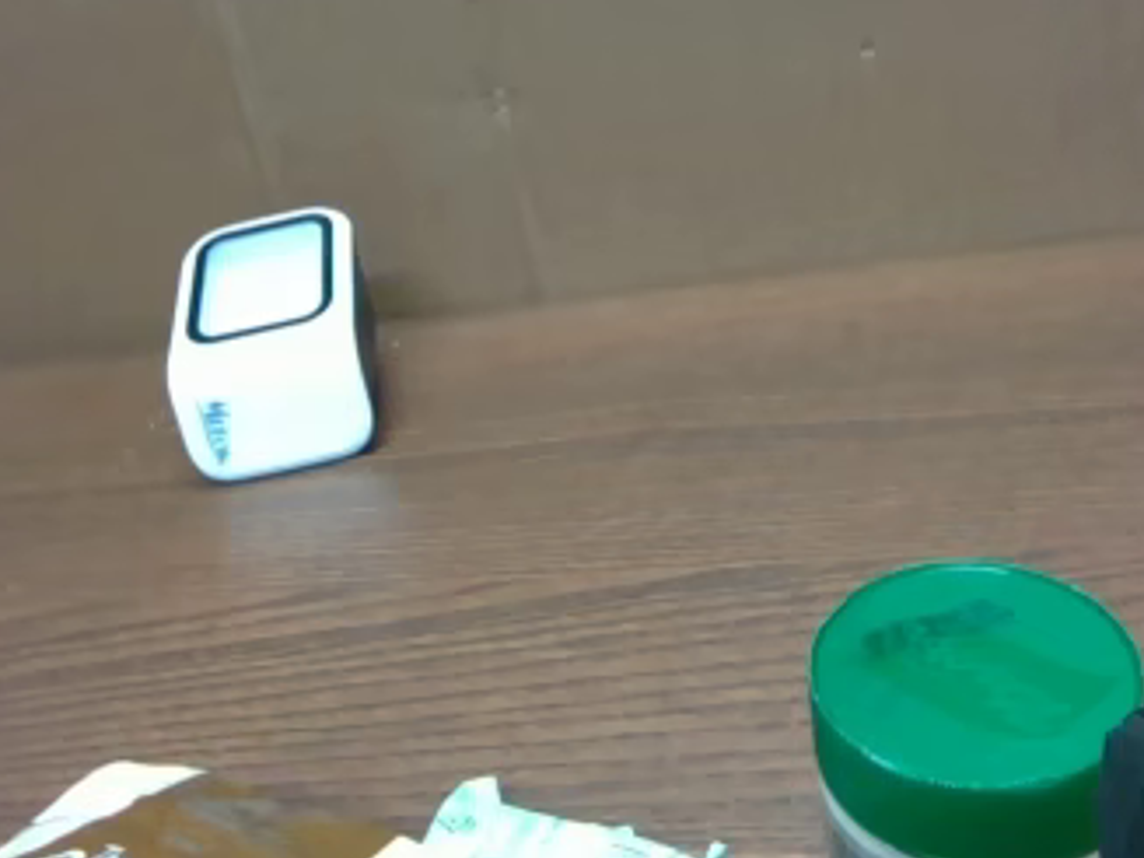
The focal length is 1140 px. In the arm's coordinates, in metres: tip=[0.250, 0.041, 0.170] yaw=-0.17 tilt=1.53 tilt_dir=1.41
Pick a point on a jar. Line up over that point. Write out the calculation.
Jar: pixel (974, 667)
Spot straight below the gripper: below the picture
Gap right in the picture ≈ 0.065 m
Gap up in the picture ≈ 0.107 m
Picture right, in the arm's axes = (cos(yaw), sin(yaw)) = (cos(-0.17), sin(-0.17)) = (0.986, -0.169)
Picture up, in the arm's axes = (-sin(yaw), cos(yaw)) = (0.169, 0.986)
Move = gap right × picture right + gap up × picture up = 0.065 × (0.986, -0.169) + 0.107 × (0.169, 0.986) = (0.082, 0.095) m
New position = tip + move = (0.250, 0.041) + (0.082, 0.095) = (0.332, 0.136) m
Length of the move = √(0.082² + 0.095²) = 0.125 m
Lined up before moving (within 0.02 m)? 0.125 ≥ 0.02, so no
